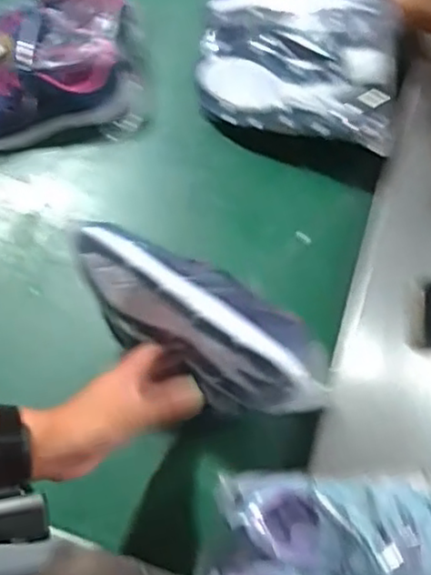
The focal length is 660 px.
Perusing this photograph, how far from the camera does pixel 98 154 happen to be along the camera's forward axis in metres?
0.82

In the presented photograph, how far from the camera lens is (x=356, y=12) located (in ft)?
2.61

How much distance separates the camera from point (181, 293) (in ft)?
1.85

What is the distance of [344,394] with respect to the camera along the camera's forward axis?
2.414ft

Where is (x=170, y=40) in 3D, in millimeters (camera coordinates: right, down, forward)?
(-78, -416, 1087)

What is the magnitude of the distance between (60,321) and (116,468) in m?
0.18

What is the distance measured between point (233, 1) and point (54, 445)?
62.6cm

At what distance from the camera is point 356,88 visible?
2.491 ft

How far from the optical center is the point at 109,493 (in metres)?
0.69

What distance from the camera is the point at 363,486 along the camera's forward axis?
62.8 centimetres

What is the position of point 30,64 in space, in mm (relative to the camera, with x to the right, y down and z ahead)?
(-223, -269, 764)

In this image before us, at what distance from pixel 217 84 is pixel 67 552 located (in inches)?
22.25

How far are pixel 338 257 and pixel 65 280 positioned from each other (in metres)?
0.32

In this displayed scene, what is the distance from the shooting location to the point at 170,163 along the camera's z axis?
80.0cm

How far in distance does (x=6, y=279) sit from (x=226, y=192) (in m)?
0.29

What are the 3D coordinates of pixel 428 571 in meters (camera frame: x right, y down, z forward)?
(0.181, 0.243, 0.587)

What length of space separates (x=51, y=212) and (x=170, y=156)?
162mm

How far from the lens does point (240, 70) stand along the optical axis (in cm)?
81.4
